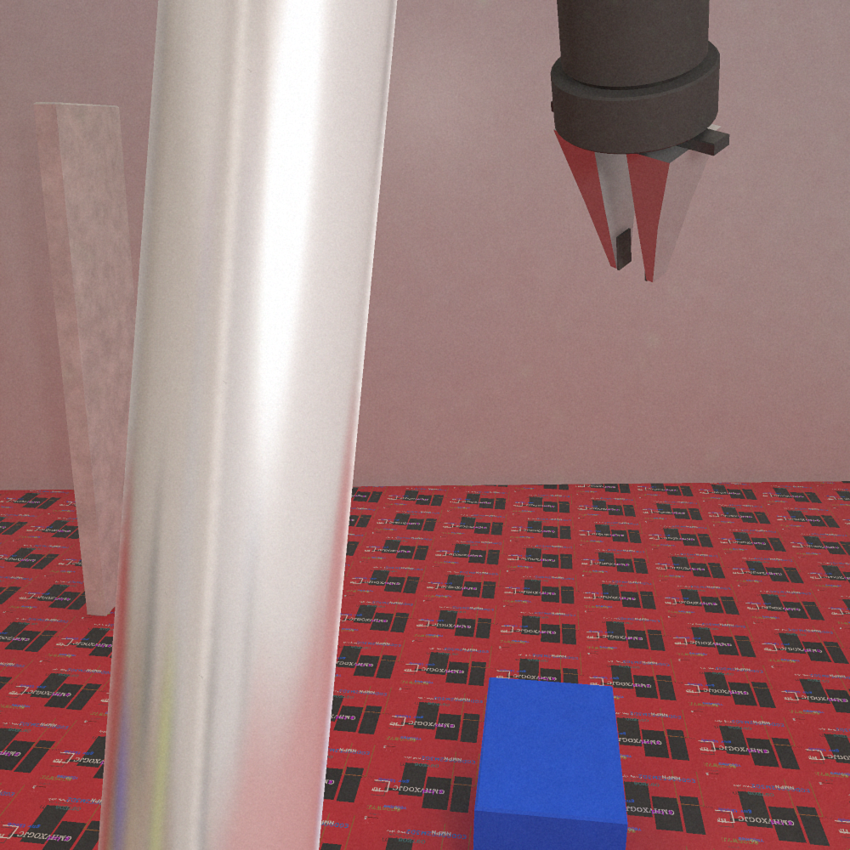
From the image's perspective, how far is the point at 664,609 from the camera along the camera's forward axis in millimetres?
2496

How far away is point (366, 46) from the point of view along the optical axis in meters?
0.165

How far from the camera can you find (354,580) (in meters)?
2.645

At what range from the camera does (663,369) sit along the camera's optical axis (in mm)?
3271

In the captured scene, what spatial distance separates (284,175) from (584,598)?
248.4 centimetres

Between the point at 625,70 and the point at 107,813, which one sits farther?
the point at 625,70

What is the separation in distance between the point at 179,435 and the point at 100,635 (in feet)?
7.757

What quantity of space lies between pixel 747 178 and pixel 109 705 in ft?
10.601

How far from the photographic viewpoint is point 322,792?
18.7 centimetres

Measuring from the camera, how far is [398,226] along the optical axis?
121.43 inches

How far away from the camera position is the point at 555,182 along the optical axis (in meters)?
3.069

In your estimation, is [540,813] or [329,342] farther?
[540,813]

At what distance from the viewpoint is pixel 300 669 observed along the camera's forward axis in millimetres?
173

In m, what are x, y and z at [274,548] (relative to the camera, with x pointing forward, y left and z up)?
(0.166, 0.026, -0.021)

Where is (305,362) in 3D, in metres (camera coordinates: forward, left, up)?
(0.164, 0.020, 0.011)

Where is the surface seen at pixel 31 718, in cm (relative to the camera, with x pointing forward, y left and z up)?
(201.4, 82.3, -61.5)

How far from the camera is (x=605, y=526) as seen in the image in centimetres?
301.8

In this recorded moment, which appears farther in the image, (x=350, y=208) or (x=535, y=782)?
(x=535, y=782)

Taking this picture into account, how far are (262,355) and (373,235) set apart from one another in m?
0.034

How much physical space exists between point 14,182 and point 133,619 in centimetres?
316.8

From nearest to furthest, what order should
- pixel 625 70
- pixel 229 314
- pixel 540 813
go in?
pixel 229 314 → pixel 625 70 → pixel 540 813

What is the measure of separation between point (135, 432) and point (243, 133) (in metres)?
0.055

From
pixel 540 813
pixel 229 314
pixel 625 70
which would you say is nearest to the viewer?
pixel 229 314
